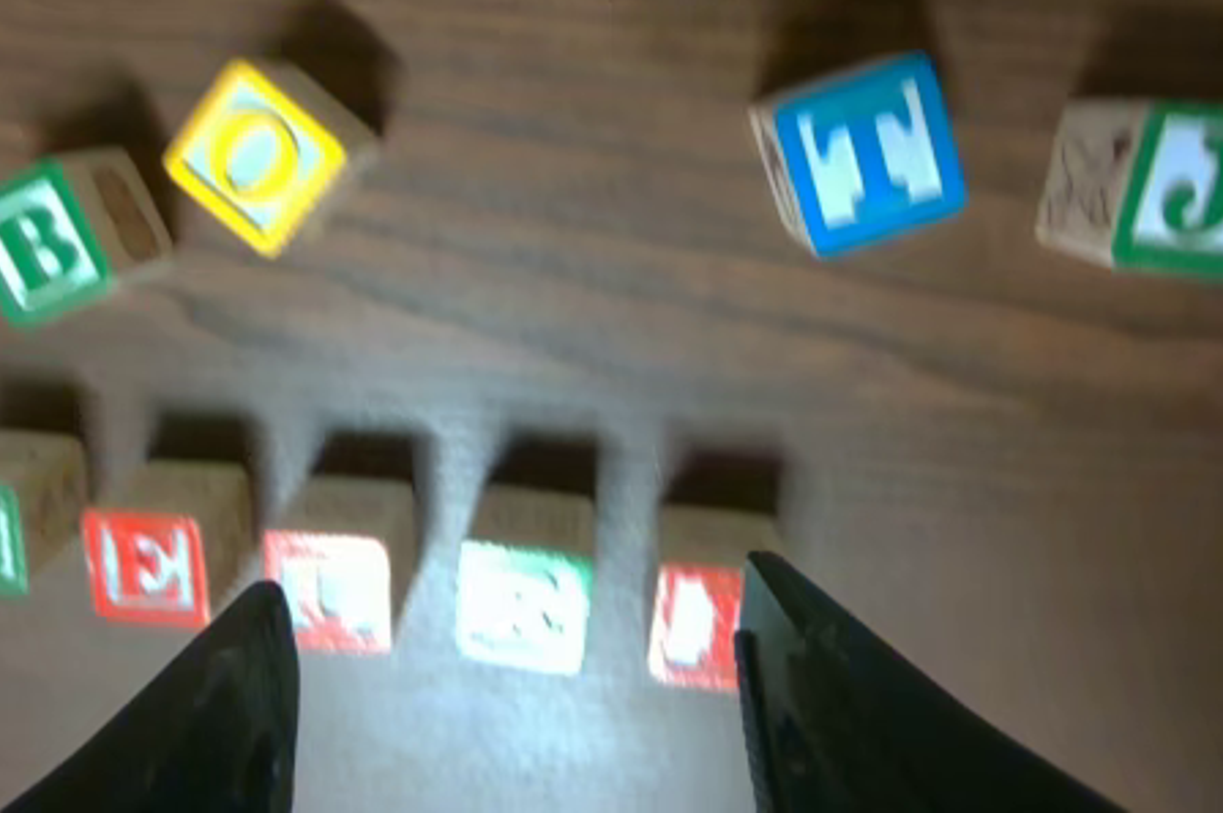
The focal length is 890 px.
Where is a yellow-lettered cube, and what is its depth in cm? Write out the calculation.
Pixel: (271, 145)
Edges: (206, 99), (327, 202)
Span in the image = √((327 − 206)² + (202 − 99)²) = 159 px
Physical span ≈ 3.2 cm
Distance from the camera = focal length × physical span ÷ span in the image = 890 × 3.2 ÷ 159 = 17.9 cm
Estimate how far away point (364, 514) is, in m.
0.216
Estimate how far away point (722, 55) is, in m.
0.195
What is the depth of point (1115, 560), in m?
0.212
